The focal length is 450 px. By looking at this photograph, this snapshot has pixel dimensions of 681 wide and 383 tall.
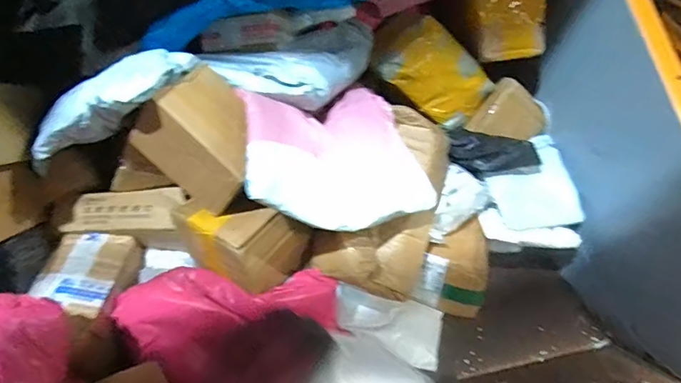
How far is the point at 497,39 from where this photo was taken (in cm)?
73.9

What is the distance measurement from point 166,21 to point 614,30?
63.3cm

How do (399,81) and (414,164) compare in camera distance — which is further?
(399,81)

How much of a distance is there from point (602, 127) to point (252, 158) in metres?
0.56

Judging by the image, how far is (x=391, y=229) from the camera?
65.4cm

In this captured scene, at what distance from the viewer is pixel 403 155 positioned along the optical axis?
2.069 feet

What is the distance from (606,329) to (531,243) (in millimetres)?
198

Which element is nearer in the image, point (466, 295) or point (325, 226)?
point (325, 226)

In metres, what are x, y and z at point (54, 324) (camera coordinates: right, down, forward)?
(-0.312, 0.145, 0.496)

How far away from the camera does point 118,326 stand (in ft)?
2.05

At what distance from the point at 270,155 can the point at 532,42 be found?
49.5 centimetres

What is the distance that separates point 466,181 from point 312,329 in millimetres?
451

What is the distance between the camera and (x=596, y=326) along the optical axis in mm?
753

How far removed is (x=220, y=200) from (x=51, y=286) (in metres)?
0.29

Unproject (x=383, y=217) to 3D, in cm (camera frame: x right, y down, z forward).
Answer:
(5.5, 3.3, 58.1)

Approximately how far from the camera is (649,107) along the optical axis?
0.63 meters

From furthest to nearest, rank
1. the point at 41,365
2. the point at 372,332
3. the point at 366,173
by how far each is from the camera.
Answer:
the point at 372,332 → the point at 366,173 → the point at 41,365

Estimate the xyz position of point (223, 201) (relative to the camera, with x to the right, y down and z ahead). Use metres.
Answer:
(-0.141, 0.012, 0.544)

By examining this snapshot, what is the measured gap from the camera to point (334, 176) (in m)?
0.56

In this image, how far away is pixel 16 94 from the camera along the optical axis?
647 mm

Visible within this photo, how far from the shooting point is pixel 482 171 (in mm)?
765

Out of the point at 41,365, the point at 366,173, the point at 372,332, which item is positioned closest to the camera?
the point at 41,365

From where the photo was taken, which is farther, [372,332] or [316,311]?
[372,332]
